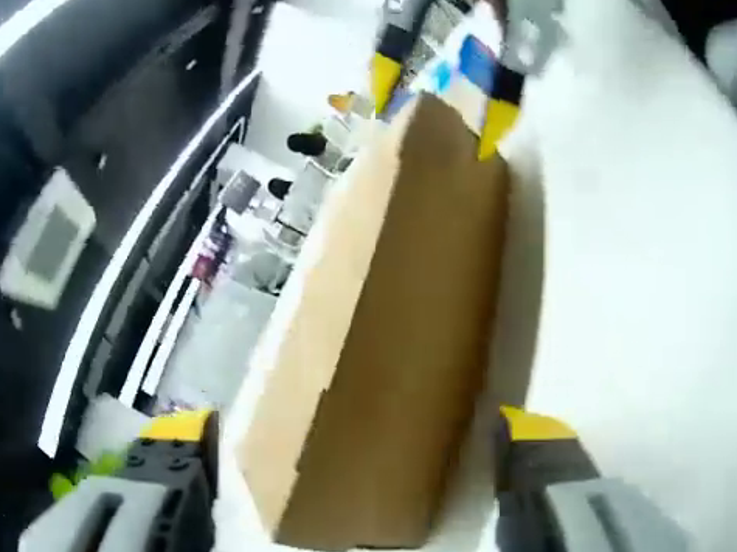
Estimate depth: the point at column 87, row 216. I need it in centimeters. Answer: 208.5cm
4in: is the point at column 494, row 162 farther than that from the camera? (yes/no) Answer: yes
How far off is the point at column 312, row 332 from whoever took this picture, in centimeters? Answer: 19.6cm
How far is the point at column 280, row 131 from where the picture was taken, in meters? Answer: 5.496m
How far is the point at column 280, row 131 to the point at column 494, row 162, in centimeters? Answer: 612.1cm
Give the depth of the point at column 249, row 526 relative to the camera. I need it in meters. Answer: 0.350m
